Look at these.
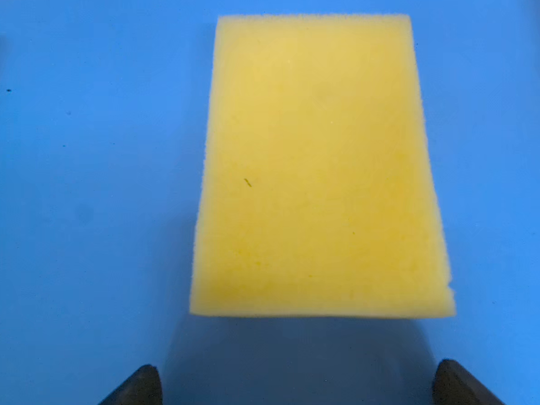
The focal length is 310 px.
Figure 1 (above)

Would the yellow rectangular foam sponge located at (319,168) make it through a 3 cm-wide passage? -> No
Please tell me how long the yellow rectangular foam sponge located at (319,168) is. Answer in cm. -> Approximately 9.7 cm
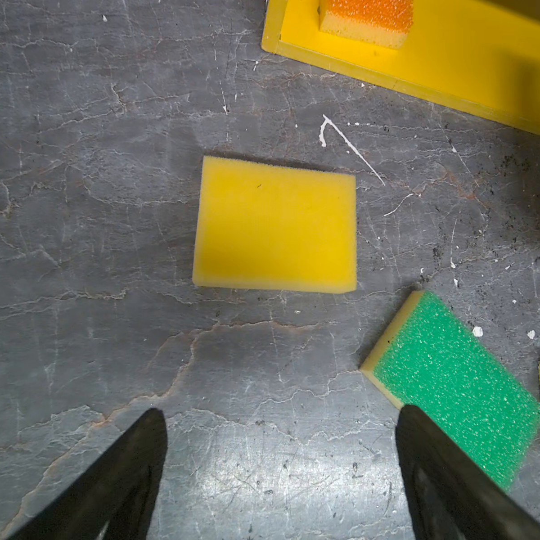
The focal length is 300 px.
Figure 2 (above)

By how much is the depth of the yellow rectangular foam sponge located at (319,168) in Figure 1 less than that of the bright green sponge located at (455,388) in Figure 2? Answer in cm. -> 10.8 cm
